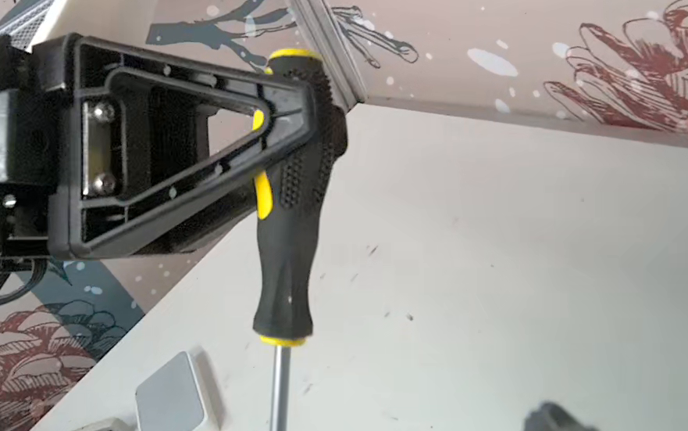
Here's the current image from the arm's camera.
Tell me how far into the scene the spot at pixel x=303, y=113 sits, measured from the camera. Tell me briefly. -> Around 14.8 centimetres.
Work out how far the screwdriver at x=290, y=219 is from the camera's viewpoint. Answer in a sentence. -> It's 15.6 centimetres away.
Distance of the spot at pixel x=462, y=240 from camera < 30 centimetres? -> No.
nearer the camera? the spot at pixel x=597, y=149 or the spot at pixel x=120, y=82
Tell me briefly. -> The spot at pixel x=120, y=82, I think.
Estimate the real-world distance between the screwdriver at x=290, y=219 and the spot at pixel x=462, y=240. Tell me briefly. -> About 41.4 centimetres.
